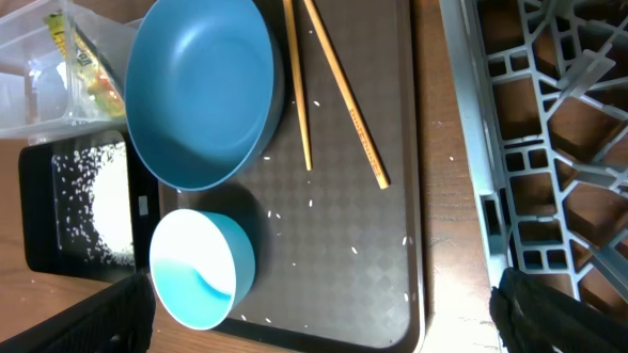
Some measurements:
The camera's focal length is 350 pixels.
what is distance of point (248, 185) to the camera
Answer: around 35.9 centimeters
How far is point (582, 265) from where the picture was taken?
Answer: around 21.8 centimeters
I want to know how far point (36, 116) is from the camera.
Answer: around 55.9 centimeters
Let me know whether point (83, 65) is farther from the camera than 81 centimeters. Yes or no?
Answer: no
